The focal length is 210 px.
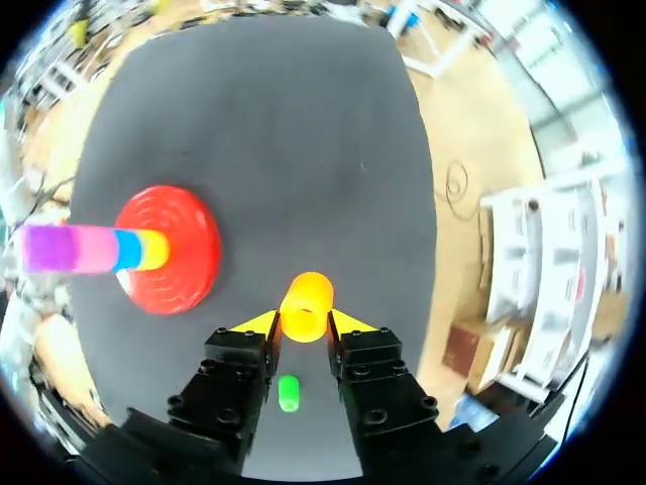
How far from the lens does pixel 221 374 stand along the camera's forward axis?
62 mm

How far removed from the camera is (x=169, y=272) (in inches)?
8.52

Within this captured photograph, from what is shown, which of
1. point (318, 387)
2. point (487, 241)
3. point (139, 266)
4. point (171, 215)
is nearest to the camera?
point (139, 266)

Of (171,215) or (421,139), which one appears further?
(421,139)

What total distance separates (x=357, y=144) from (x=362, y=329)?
0.801ft

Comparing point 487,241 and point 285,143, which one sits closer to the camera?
point 285,143

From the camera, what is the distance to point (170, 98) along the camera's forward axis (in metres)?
0.241

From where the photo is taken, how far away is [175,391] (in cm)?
23.0

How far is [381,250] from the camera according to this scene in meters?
0.263

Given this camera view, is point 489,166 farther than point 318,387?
Yes

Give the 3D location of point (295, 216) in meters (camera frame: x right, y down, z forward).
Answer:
(-0.019, -0.023, 0.256)

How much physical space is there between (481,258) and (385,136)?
1.331 metres

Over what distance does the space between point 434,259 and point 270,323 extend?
0.861 ft

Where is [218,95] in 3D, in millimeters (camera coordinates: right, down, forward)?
(-139, -212, 248)

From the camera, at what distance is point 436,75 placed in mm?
1087

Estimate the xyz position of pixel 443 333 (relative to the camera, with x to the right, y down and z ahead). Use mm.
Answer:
(823, 608, 1039)

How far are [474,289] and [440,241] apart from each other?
1.566 ft

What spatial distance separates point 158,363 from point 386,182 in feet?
1.450

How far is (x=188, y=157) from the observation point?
245 millimetres

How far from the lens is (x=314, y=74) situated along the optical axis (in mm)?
260

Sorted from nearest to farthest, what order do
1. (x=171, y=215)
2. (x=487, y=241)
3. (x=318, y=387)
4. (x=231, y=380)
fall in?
1. (x=231, y=380)
2. (x=171, y=215)
3. (x=318, y=387)
4. (x=487, y=241)

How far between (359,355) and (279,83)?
1.101 feet

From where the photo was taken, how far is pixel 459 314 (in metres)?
1.051
